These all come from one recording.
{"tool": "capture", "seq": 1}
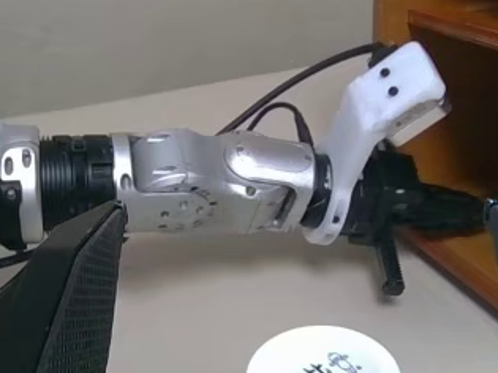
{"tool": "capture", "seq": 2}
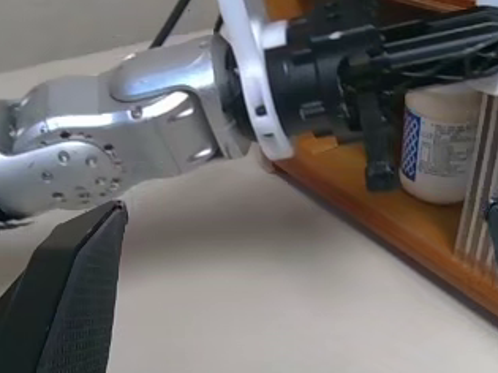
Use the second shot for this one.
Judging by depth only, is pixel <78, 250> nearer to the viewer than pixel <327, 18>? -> yes
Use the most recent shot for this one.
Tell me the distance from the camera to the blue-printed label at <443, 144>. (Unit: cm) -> That's 34.9 cm.
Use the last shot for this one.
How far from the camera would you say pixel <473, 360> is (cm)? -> Around 32.9 cm.
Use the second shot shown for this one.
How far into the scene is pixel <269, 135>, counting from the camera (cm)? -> Its depth is about 26.7 cm.
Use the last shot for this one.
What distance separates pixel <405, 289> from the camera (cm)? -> It's roughly 38.1 cm from the lens.
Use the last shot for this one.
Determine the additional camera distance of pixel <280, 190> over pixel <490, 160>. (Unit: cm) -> I'd say 16.3 cm.
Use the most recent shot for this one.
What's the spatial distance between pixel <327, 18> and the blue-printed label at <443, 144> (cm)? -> Roughly 12.8 cm in a straight line.
